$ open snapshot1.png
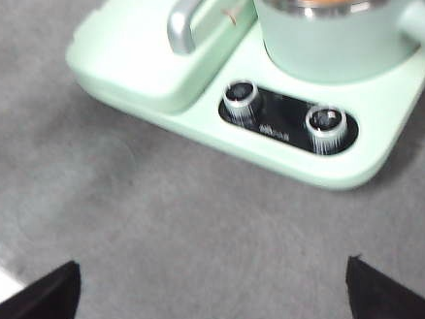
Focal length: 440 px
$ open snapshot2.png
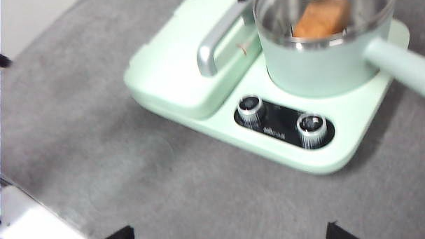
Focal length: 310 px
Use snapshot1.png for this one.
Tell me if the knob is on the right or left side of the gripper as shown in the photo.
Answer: Right.
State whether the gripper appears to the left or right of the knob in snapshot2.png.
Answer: Left.
